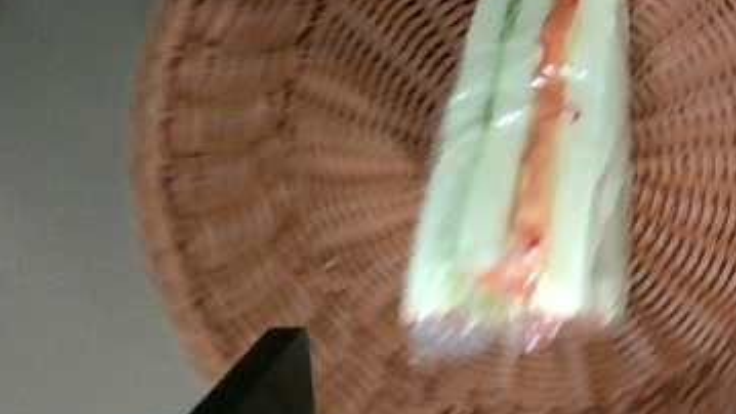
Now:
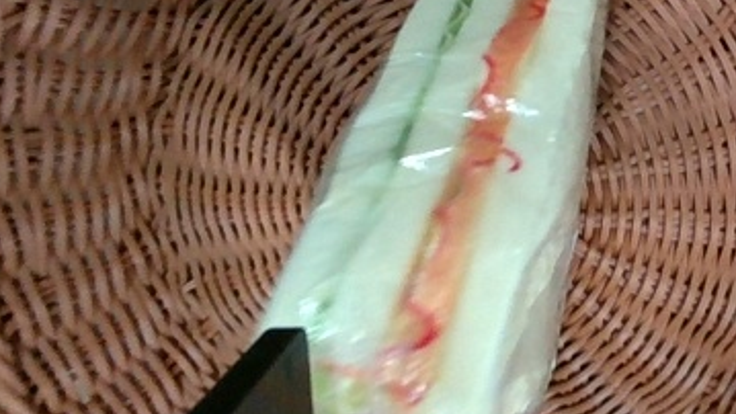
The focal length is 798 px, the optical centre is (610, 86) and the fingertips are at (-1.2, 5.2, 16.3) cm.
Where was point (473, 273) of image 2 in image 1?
[558, 195]
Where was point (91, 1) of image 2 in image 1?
[225, 47]
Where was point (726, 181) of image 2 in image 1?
out of view
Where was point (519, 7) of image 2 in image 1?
out of view
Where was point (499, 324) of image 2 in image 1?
[584, 227]
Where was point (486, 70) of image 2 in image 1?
[541, 49]
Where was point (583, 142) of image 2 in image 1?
[622, 94]
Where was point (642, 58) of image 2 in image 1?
[662, 27]
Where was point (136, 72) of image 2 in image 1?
[264, 99]
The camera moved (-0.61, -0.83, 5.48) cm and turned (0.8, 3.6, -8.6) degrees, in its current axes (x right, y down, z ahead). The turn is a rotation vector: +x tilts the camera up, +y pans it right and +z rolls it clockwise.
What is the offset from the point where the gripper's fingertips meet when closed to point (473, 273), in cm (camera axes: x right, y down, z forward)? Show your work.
Same point in image 1: (558, 195)
Lens distortion: small
With the camera's turn undone = (558, 195) rotated by (-0.8, -3.6, 8.6) degrees = (491, 194)
Parallax in y = 194 - 273 = -79 px
Pixels from centre = 194 - 86 = 108 px
Depth = (focal length * move down - pixels from centre * move ahead) / parallax = (798 * (-0.83) - 108 * 5.48) / (-79) = (-662.34 - 591.84) / (-79) = -1254.18 / (-79) = 15.9 cm
Right of the camera = (x - centre x) * depth / focal length = (473 - 610) * 15.9 / 798 = -2.7 cm
Down from the camera = (y - centre y) * depth / focal length = (273 - 86) * 15.9 / 798 = 3.7 cm
From the fingertips = (right, down, depth) - fingertips = (-2.7, 3.7, 15.9) - (-1.2, 5.2, 16.3) = (-1.5, -1.5, -0.4) cm
Is that point where the fingertips would close? maybe
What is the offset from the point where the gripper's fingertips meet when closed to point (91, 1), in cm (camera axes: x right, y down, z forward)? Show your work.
Same point in image 1: (225, 47)
Lens distortion: small
With the camera's turn undone = (225, 47) rotated by (-0.8, -3.6, 8.6) degrees = (172, -6)
Parallax in x = 172 - 91 = 81 px
Pixels from centre = 172 - 610 = -438 px
Depth = (focal length * move right - pixels from centre * move ahead) / parallax = (798 * (-0.61) - (-438) * 5.48) / 81 = (-486.78 - (-2400.24)) / 81 = 1913.46 / 81 = 23.6 cm
Right of the camera: about -15.5 cm
Down from the camera: about -2.6 cm
From the fingertips = (right, down, depth) - fingertips = (-15.5, -2.6, 23.6) - (-1.2, 5.2, 16.3) = (-14.3, -7.8, 7.3) cm
Is that point where the fingertips would close? no
